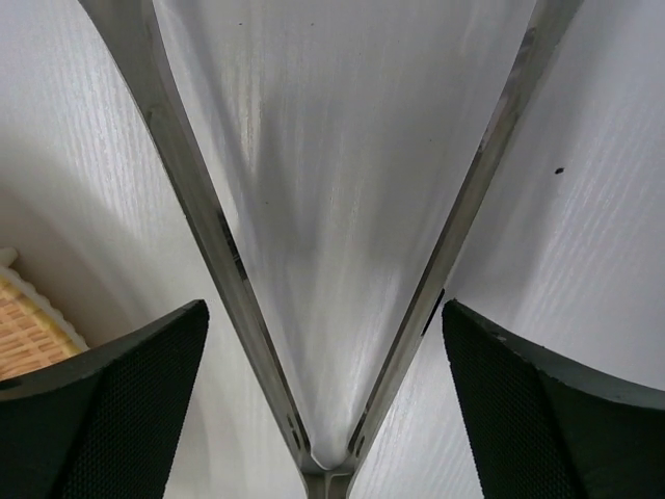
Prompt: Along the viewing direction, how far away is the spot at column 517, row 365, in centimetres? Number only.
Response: 9.2

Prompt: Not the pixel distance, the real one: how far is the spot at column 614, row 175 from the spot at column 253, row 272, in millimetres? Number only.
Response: 126

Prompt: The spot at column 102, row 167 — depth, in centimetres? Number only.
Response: 14.6

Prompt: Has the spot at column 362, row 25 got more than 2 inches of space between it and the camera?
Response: yes

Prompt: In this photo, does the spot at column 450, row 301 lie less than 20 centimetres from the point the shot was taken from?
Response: yes

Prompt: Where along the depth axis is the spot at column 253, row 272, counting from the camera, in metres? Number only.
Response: 0.158

